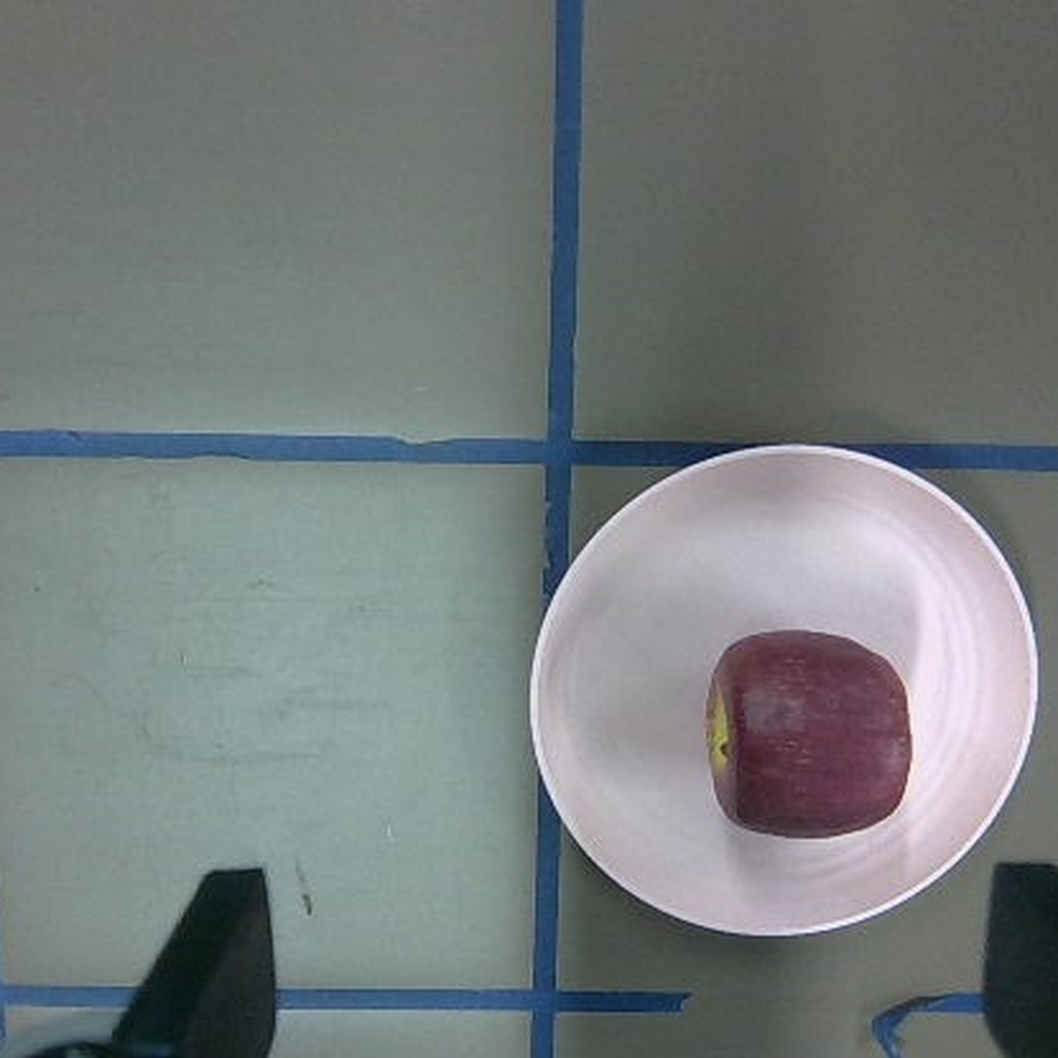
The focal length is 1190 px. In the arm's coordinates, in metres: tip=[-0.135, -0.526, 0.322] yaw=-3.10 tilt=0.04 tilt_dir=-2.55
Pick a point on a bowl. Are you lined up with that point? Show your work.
Bowl: at (766, 536)
Spot straight below the gripper: (563, 554)
Offset right in the picture ≈ 0.080 m
Offset up in the picture ≈ 0.007 m
Picture right, in the arm's axes = (cos(yaw), sin(yaw)) = (cos(-3.10), sin(-3.10)) = (-0.999, -0.042)
Picture up, in the arm's axes = (-sin(yaw), cos(yaw)) = (0.042, -0.999)
Move = offset right × picture right + offset up × picture up = 0.080 × (-0.999, -0.042) + 0.007 × (0.042, -0.999) = (-0.080, -0.010) m
Goal = tip + move = (-0.135, -0.526) + (-0.080, -0.010) = (-0.215, -0.536) m
Distance to move = √((-0.080)² + (-0.010)²) = 0.081 m
Lined up (within 0.02 m)? 0.081 ≥ 0.02, so no
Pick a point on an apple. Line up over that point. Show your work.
Apple: at (806, 707)
Spot straight below the gripper: (563, 554)
Offset right in the picture ≈ 0.081 m
Offset up in the picture ≈ -0.043 m
Picture right, in the arm's axes = (cos(yaw), sin(yaw)) = (cos(-3.10), sin(-3.10)) = (-0.999, -0.042)
Picture up, in the arm's axes = (-sin(yaw), cos(yaw)) = (0.042, -0.999)
Move = offset right × picture right + offset up × picture up = 0.081 × (-0.999, -0.042) + (-0.043) × (0.042, -0.999) = (-0.083, 0.040) m
Goal = tip + move = (-0.135, -0.526) + (-0.083, 0.040) = (-0.218, -0.486) m
Distance to move = √((-0.083)² + 0.040²) = 0.092 m
Already lined up (within 0.02 m)? 0.092 ≥ 0.02, so no
